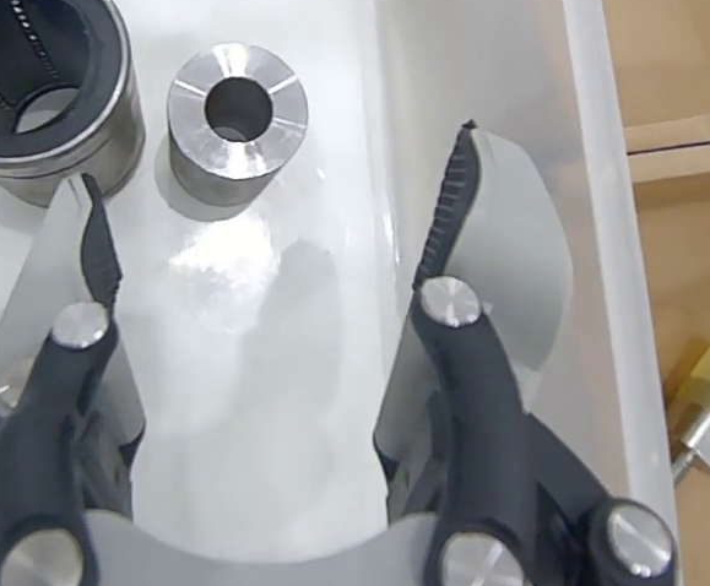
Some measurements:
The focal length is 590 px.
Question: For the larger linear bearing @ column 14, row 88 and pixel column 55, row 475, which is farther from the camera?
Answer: The larger linear bearing @ column 14, row 88.

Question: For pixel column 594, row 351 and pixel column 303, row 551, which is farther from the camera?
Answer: Pixel column 303, row 551.

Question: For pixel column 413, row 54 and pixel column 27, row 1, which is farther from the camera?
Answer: Pixel column 413, row 54.

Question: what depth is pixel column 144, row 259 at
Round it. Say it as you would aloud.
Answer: Nineteen centimetres.

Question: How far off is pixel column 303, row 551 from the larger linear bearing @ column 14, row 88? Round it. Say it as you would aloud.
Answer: Seventeen centimetres.

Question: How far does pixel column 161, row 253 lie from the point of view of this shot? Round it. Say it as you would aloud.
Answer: Nineteen centimetres.

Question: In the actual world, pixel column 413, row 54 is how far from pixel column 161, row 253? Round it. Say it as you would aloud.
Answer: Eleven centimetres.

